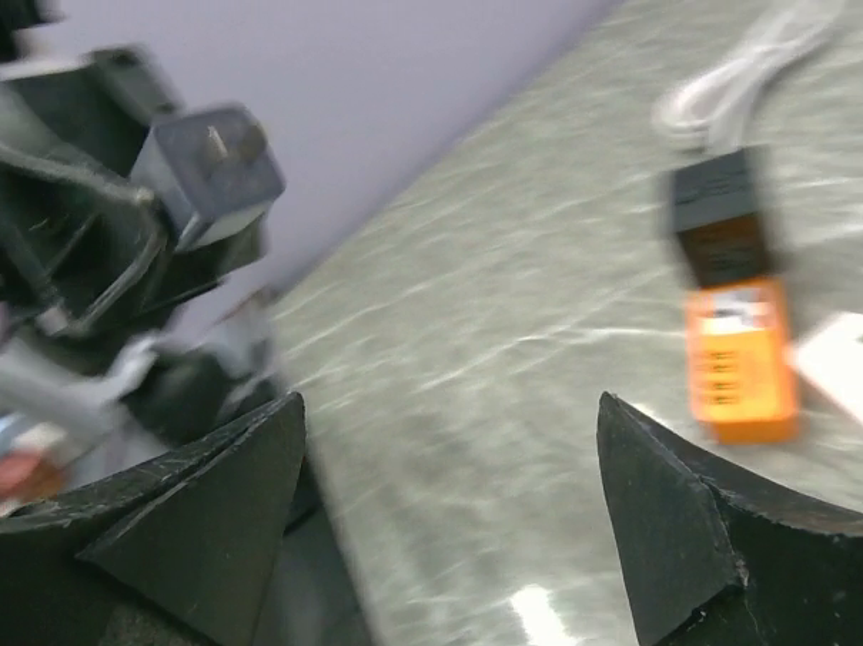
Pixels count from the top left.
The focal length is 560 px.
Farther from the gripper's fingertips: the orange power strip located at 743,384 or the dark grey plug block located at 207,164? orange power strip
To place the dark grey plug block located at 207,164 at the white power strip located at 858,357, which direction across the image would it travel, left or right? right
If the dark grey plug block located at 207,164 is the reference, is the white power strip located at 858,357 farther from the camera or closer? farther
With respect to the image's vertical axis, is the white power strip located at 858,357 displaced down or up from the dark grey plug block located at 207,164? down
